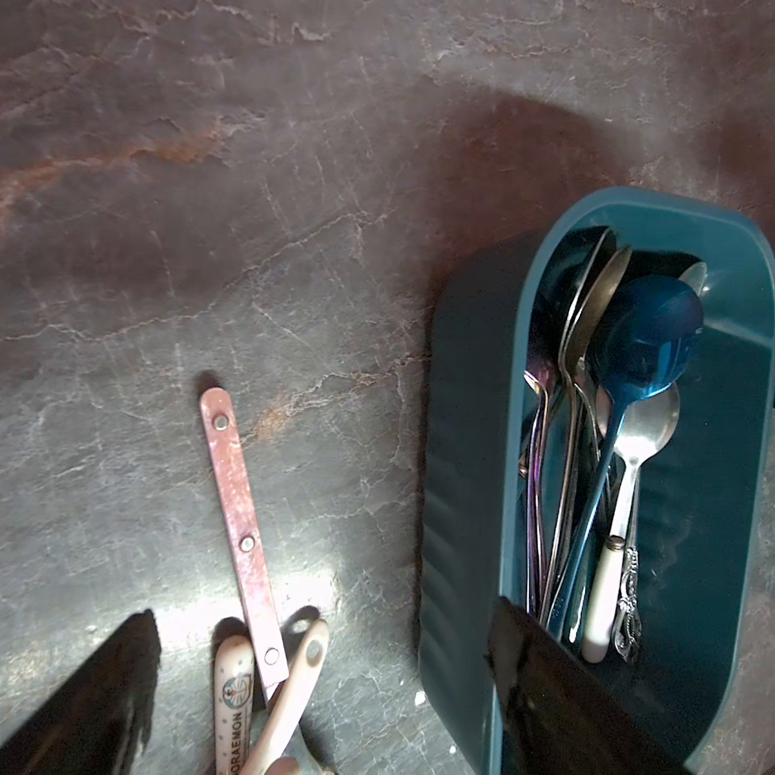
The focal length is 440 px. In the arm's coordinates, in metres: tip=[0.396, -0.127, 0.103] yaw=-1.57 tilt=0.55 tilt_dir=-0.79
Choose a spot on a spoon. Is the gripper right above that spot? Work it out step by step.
Spoon: at (648, 429)
Where the gripper would land: (245, 506)
Error right in the picture ≈ 0.193 m
Error up in the picture ≈ 0.017 m
Picture right, in the arm's axes = (cos(yaw), sin(yaw)) = (cos(-1.57), sin(-1.57)) = (0.001, -1.000)
Picture up, in the arm's axes = (-sin(yaw), cos(yaw)) = (1.000, 0.001)
Move = error right * picture right + error up * picture up = 0.193 * (0.001, -1.000) + 0.017 * (1.000, 0.001) = (0.017, -0.193) m
Target = tip + move = (0.396, -0.127) + (0.017, -0.193) = (0.413, -0.320) m
Distance to move = sqrt(0.017^2 + (-0.193)^2) = 0.194 m
Lined up (within 0.02 m)? 0.194 >= 0.02, so no
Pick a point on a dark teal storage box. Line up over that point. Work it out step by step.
Dark teal storage box: at (703, 477)
Where the gripper would land: (245, 506)
Error right in the picture ≈ 0.232 m
Error up in the picture ≈ -0.009 m (measured in the arm's xy plane; from this camera angle, the point appears above the landing spot)
Picture right, in the arm's axes = (cos(yaw), sin(yaw)) = (cos(-1.57), sin(-1.57)) = (0.001, -1.000)
Picture up, in the arm's axes = (-sin(yaw), cos(yaw)) = (1.000, 0.001)
Move = error right * picture right + error up * picture up = 0.232 * (0.001, -1.000) + (-0.009) * (1.000, 0.001) = (-0.009, -0.232) m
Target = tip + move = (0.396, -0.127) + (-0.009, -0.232) = (0.387, -0.359) m
Distance to move = sqrt((-0.009)^2 + (-0.232)^2) = 0.232 m
Lined up to begin with (within 0.02 m)? 0.232 >= 0.02, so no
